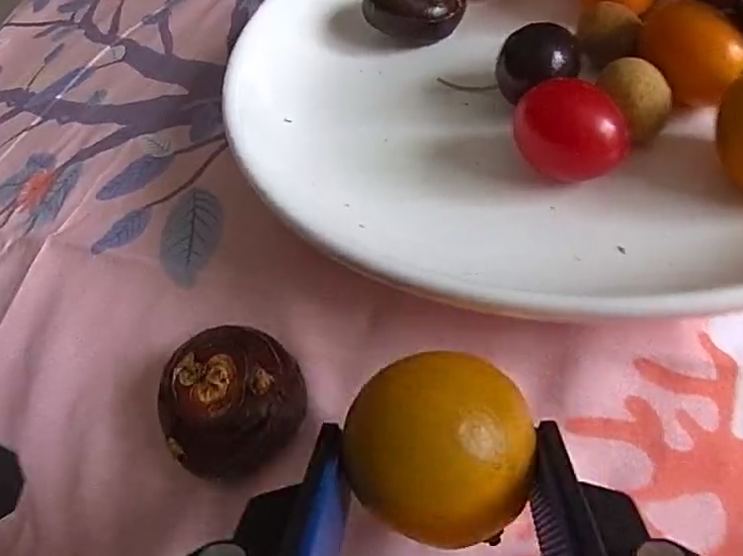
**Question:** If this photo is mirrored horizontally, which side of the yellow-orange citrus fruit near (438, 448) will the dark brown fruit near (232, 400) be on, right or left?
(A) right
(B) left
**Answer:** (A)

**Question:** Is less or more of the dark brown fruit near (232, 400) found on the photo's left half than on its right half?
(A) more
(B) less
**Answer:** (A)

